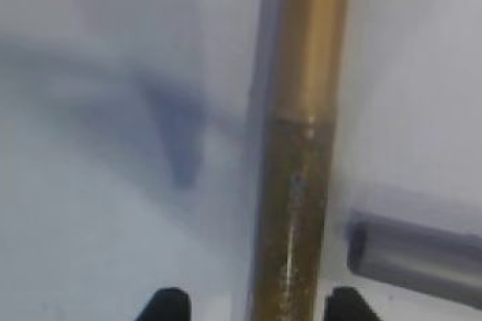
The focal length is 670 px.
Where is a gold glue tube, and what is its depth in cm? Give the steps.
Location: (300, 128)
Opposite edges: (258, 220), (323, 227)
Span in pixels = sqrt((323 - 258)**2 + (227 - 220)**2) = 65 px
Real span ~ 1.4 cm
Distance = focal length * real span / span in pixels = 670 * 1.4 / 65 = 14.4 cm
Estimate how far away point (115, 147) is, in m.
0.14
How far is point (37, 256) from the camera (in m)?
0.15
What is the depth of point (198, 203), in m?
0.15
